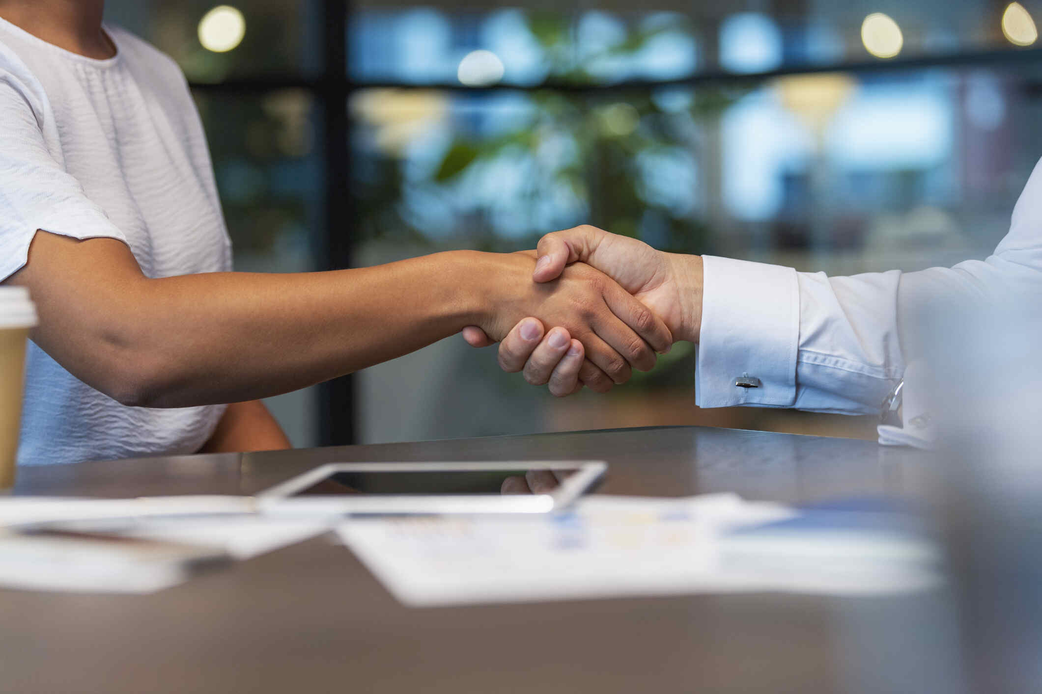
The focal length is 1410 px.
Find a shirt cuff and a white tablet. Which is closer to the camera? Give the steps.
Shirt cuff: pixel (747, 334), depth ≈ 115.2 cm
White tablet: pixel (435, 489), depth ≈ 80.2 cm
Depths: 80.2 < 115.2
Closer to the camera: white tablet
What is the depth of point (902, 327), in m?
1.121
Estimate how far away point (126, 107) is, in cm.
122.3
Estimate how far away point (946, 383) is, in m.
0.985
